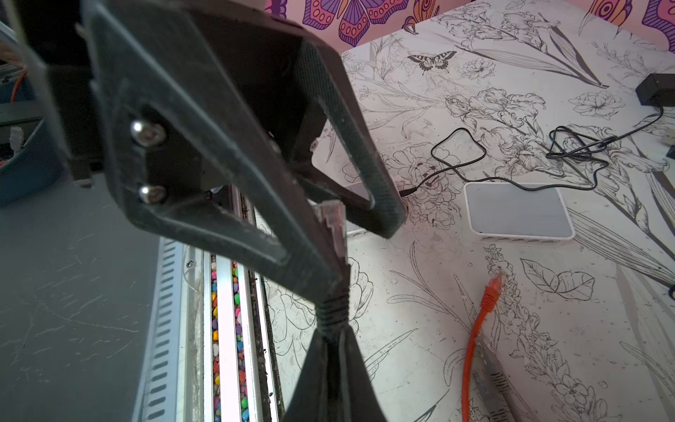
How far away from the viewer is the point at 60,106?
66 millimetres

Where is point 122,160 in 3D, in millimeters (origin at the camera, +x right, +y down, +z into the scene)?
(-61, -12, 69)

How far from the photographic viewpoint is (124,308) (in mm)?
320

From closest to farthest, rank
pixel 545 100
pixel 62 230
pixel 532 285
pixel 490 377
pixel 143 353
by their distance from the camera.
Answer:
pixel 490 377 < pixel 532 285 < pixel 143 353 < pixel 545 100 < pixel 62 230

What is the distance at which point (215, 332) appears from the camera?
288 millimetres

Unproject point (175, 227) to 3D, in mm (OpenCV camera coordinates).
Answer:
(-49, 7, 76)

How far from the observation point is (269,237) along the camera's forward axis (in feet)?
0.241

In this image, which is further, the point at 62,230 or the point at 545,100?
the point at 62,230

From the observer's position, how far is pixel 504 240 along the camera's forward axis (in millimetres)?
281

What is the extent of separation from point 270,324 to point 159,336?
14.1 centimetres

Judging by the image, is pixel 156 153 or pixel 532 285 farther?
pixel 532 285

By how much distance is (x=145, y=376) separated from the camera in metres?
0.275

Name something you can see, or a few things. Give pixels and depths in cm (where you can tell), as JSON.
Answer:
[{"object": "black cable", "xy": [331, 310]}, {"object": "clear plug", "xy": [330, 226]}, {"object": "switch", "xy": [519, 210], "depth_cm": 27.5}]

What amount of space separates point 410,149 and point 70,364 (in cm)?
52.8

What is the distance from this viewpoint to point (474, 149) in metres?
0.352

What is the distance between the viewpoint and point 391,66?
1.579ft

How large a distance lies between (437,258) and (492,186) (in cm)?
11.0

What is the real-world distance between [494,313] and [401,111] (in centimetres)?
31.2
